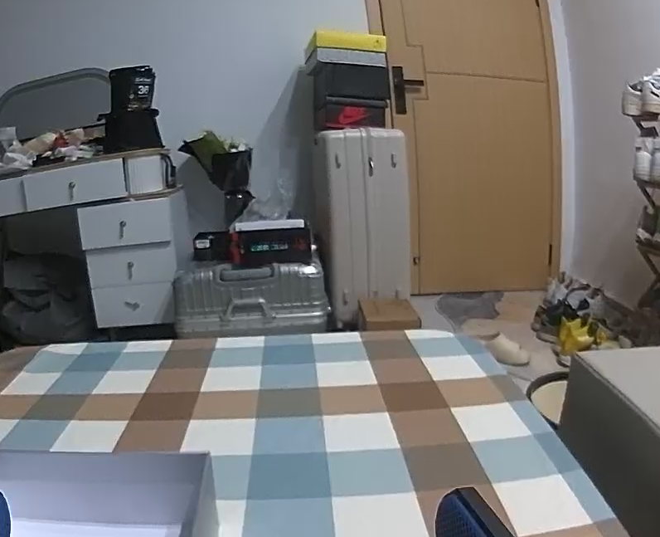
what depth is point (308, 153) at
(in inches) The depth is 85.7 inches.
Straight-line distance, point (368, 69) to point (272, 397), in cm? approx 151.5 centimeters
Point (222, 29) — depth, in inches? About 79.1 inches from the camera.
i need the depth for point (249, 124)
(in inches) 83.2 inches.
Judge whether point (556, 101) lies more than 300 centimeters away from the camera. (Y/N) N.
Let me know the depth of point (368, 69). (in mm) Roughly 1747 millimeters from the viewpoint.
